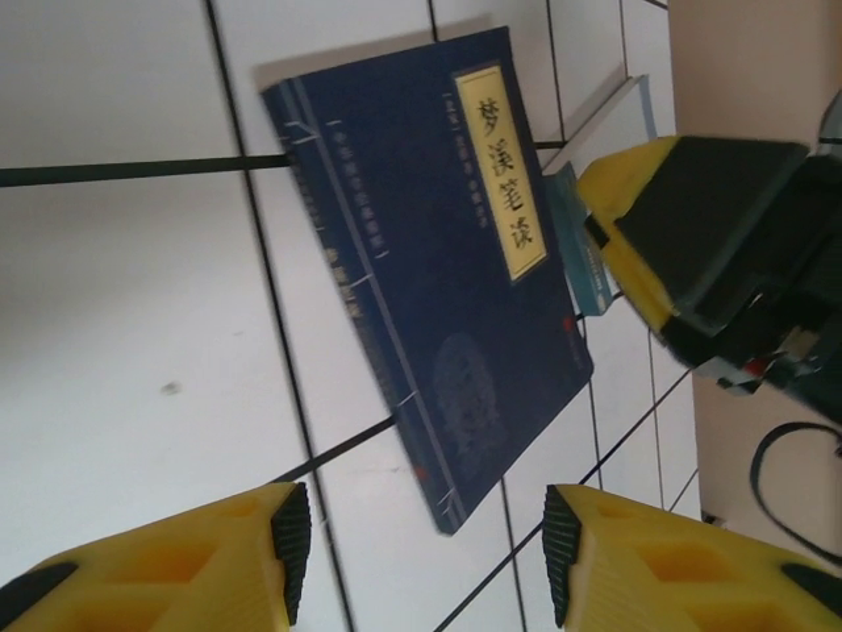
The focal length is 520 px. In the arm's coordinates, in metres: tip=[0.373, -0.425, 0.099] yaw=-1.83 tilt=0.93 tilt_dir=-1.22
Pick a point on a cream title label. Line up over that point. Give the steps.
Cream title label: at (507, 171)
Spot straight below the gripper: (209, 439)
Gap right in the image ≈ 0.131 m
Gap up in the image ≈ 0.103 m
Image right, in the arm's axes = (cos(yaw), sin(yaw)) = (cos(-1.83), sin(-1.83)) = (-0.256, -0.967)
Image up, in the arm's axes = (-sin(yaw), cos(yaw)) = (0.967, -0.256)
Move = gap right * image right + gap up * image up = 0.131 * (-0.256, -0.967) + 0.103 * (0.967, -0.256) = (0.066, -0.153) m
New position = tip + move = (0.373, -0.425) + (0.066, -0.153) = (0.439, -0.578) m
Length of the move = sqrt(0.066^2 + (-0.153)^2) = 0.167 m
Lined up already (within 0.02 m)? 0.167 >= 0.02, so no
